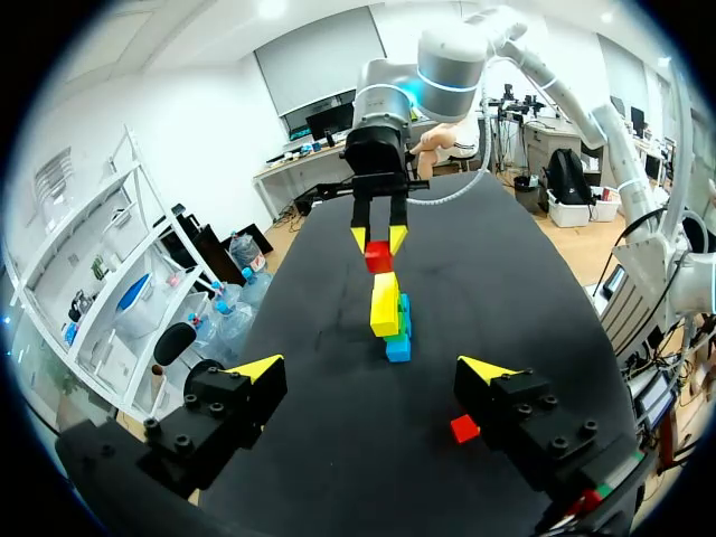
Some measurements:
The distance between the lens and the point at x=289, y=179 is 3.28 meters.
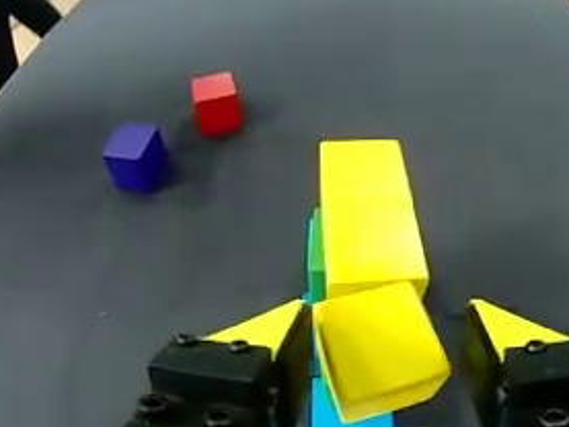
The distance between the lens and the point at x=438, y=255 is 0.23 meters.
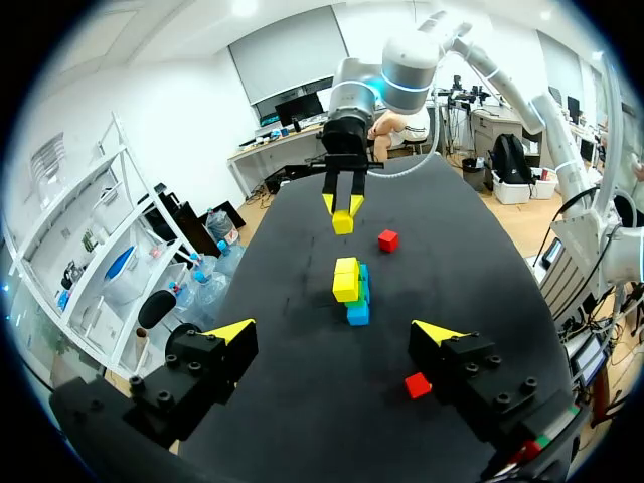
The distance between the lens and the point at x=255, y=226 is 2.31 meters.
